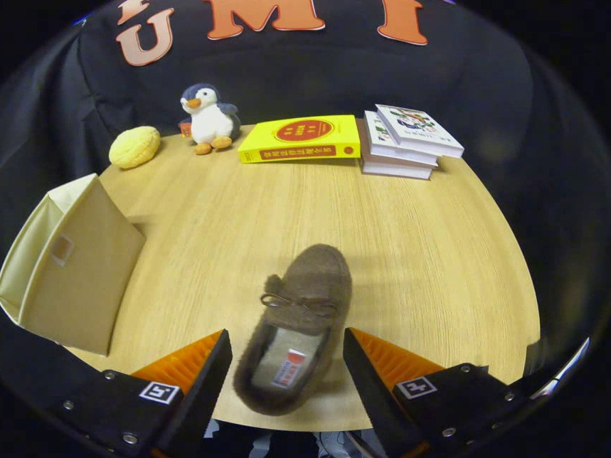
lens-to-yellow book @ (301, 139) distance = 45.9 cm.
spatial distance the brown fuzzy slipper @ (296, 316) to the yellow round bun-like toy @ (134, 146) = 67.2 cm.
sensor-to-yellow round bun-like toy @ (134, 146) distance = 49.7 cm.
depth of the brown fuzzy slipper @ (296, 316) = 19.1 cm.
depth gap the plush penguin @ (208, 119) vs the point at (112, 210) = 23.1 cm.
